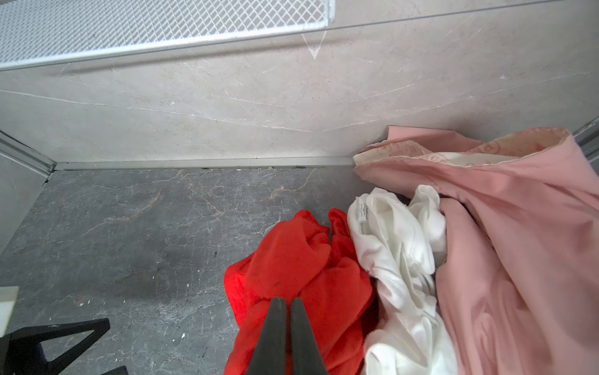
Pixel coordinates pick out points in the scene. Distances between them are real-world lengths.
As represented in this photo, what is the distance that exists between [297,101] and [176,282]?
36.0 cm

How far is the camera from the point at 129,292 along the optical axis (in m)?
0.376

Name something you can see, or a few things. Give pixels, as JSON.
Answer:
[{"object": "white cloth", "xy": [388, 247]}]

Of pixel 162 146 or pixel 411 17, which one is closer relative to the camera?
pixel 411 17

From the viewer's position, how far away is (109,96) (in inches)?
14.59

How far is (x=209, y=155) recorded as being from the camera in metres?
0.493

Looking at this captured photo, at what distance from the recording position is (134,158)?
1.709 feet

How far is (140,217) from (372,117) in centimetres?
49.3

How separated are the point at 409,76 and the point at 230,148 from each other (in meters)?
0.351

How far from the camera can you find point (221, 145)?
0.459 meters

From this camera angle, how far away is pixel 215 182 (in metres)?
0.453

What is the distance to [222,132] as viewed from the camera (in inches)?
16.77

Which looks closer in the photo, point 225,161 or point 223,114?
point 223,114

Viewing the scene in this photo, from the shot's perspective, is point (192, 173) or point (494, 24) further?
point (192, 173)

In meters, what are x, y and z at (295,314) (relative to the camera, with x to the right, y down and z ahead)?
(0.003, 0.046, 0.081)

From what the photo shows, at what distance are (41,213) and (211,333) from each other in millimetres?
510

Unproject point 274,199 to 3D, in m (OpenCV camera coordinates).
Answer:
(-0.026, 0.023, 0.415)

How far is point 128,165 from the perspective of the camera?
0.515 m
